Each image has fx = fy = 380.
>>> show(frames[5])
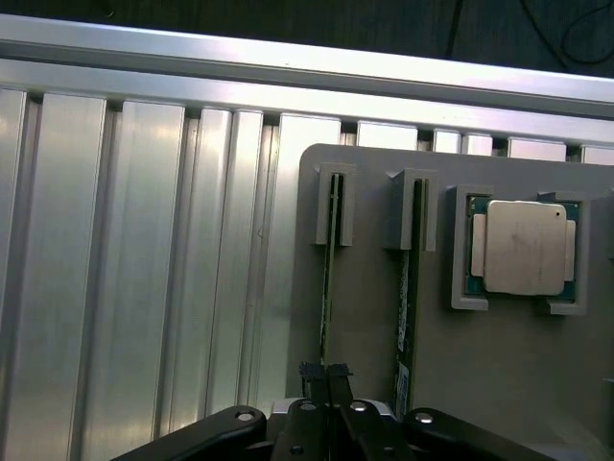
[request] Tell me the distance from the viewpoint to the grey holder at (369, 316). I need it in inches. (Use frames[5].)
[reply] Around 7.1 in
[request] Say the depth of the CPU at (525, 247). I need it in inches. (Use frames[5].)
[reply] Around 6.8 in
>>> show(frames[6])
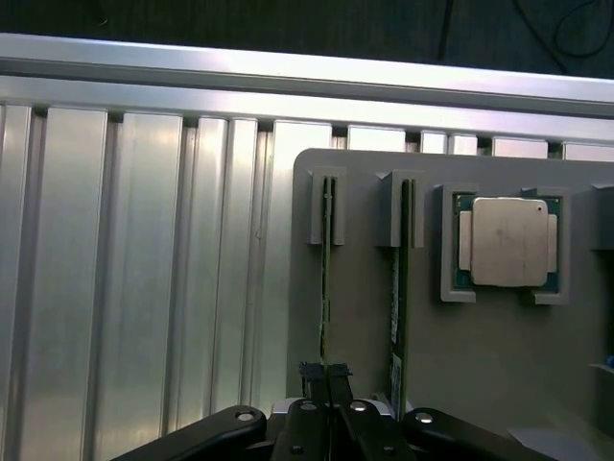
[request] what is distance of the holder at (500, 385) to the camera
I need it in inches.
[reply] Around 7.6 in
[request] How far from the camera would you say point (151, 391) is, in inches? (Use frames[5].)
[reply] Around 7.3 in
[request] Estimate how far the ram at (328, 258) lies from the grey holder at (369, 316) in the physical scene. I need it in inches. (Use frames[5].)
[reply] Around 1.6 in
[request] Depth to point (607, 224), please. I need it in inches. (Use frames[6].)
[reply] Around 7.5 in
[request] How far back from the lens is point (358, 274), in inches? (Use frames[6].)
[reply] Around 7.6 in
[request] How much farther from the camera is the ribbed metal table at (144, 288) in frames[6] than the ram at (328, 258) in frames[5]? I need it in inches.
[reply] 1.3 in
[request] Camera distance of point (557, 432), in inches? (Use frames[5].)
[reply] Around 7.3 in
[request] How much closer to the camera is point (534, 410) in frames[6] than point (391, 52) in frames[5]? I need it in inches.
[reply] 34.0 in
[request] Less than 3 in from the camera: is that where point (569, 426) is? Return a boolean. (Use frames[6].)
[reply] False
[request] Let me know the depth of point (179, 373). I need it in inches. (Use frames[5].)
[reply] Around 7.4 in
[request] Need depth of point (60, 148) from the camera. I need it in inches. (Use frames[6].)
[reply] Around 7.7 in
